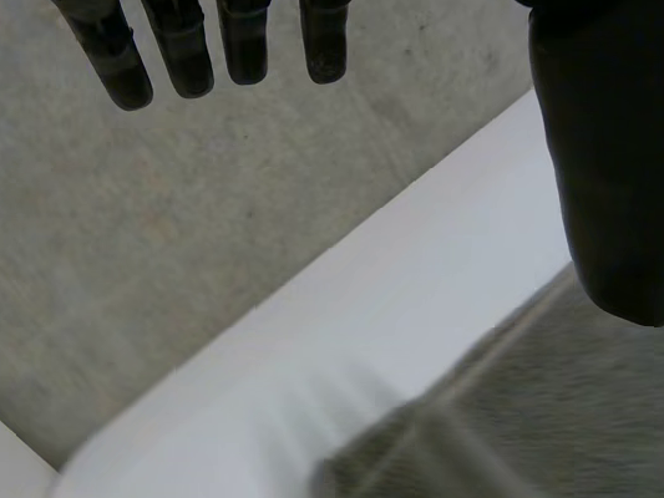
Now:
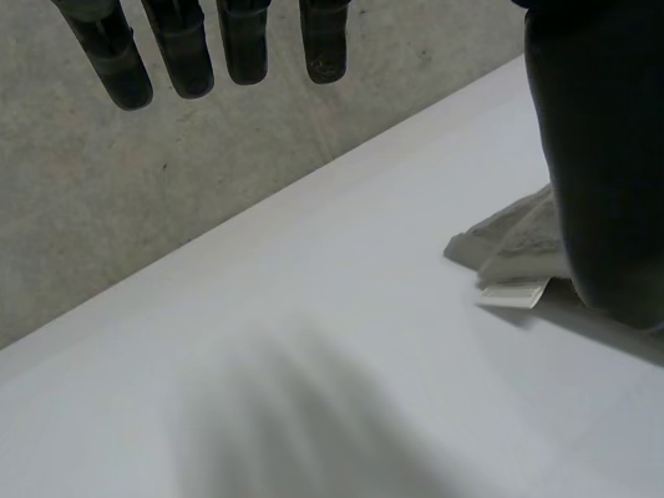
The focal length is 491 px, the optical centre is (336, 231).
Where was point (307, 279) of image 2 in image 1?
[419, 317]
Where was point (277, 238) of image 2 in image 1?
[374, 274]
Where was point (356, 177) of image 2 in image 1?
[443, 198]
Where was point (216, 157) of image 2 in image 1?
[297, 198]
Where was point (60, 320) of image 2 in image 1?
[171, 380]
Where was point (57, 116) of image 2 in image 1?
[145, 182]
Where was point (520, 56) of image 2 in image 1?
hidden
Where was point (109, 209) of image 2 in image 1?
[202, 265]
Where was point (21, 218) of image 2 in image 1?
[124, 285]
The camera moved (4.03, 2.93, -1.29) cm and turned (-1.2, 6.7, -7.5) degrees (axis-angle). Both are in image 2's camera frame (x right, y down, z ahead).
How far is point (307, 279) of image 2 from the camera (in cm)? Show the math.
Match in image 1: (419, 317)
Lens distortion: small
Without the rotation = (419, 317) rotated by (1.2, -6.7, 7.5) degrees = (350, 312)
Parallax in x = 350 - 307 = 43 px
Pixels from centre = 350 - 336 = 14 px
Depth = (focal length * move right - pixels from centre * move ahead) / parallax = (491 * 4.03 - 14 * (-1.29)) / 43 = (1978.73 - (-18.06)) / 43 = 1996.79 / 43 = 46.4 cm
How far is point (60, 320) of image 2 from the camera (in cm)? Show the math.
Match in image 1: (171, 380)
Lens distortion: small
Without the rotation = (171, 380) rotated by (1.2, -6.7, 7.5) degrees = (87, 348)
Parallax in y = 348 - 320 = 28 px
Pixels from centre = 348 - 231 = 117 px
Depth = (focal length * move down - pixels from centre * move ahead) / parallax = (491 * 2.93 - 117 * (-1.29)) / 28 = (1438.63 - (-150.93)) / 28 = 1589.56 / 28 = 56.8 cm
